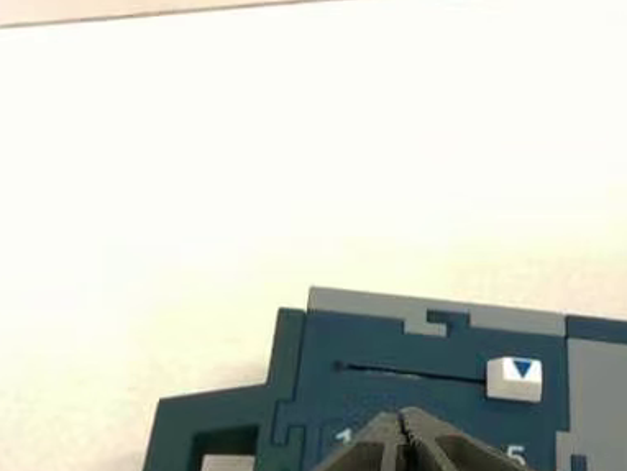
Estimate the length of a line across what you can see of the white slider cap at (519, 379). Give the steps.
Physical span ≈ 1.9 cm
Endpoints: (486, 379), (542, 379)
Span in pixels = 542 − 486 = 56 px
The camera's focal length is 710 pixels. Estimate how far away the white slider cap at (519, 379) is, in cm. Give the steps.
Depth = focal length × physical span / span in pixels = 710 × 1.9 / 56 = 24.1 cm
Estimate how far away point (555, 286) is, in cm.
38.1
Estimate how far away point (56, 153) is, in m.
0.401
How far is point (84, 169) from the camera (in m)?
0.398
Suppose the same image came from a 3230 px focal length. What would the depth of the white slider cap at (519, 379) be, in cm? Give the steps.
Depth = focal length × physical span / span in pixels = 3230 × 1.9 / 56 = 109.6 cm
